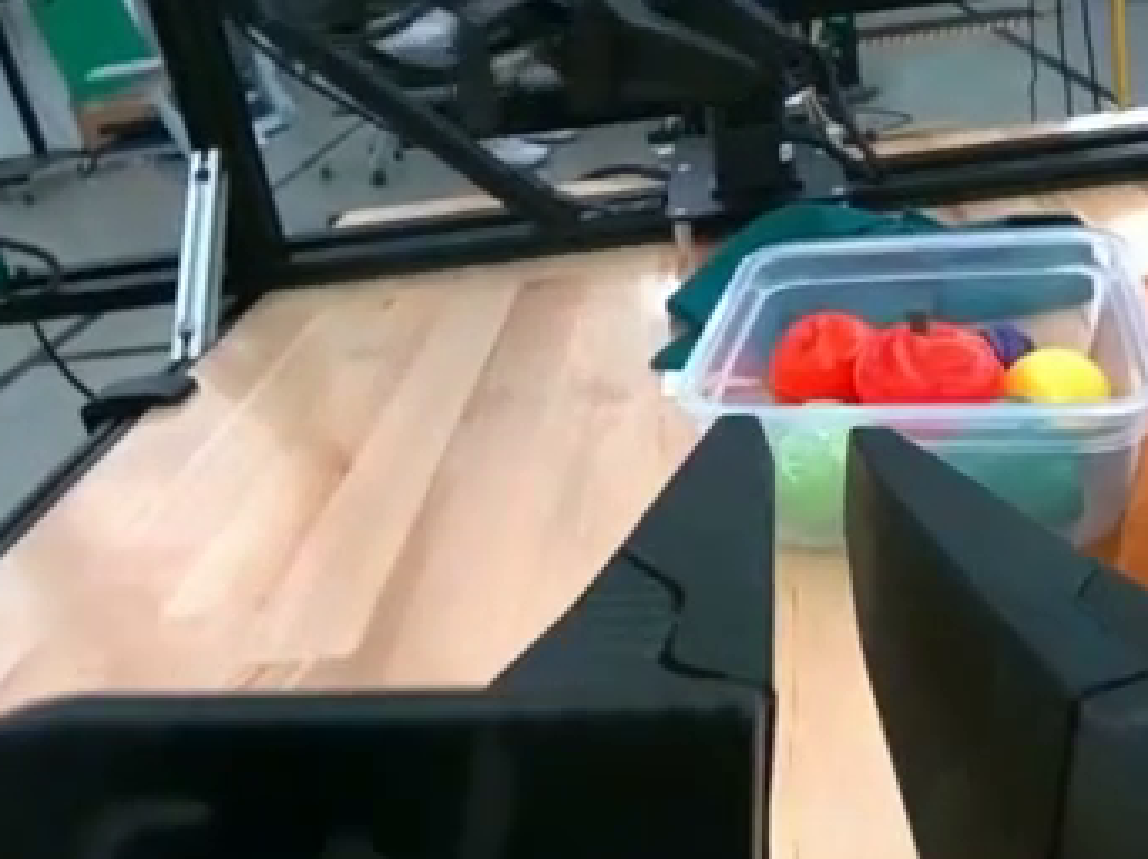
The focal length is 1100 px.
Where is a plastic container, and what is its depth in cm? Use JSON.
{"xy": [1048, 280], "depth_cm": 49.5}
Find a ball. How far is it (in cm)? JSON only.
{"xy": [1055, 377], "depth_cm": 42.0}
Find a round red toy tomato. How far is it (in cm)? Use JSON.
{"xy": [931, 364], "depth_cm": 41.9}
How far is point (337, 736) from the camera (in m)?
0.04
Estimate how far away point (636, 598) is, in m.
0.07
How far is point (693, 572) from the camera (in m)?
0.07
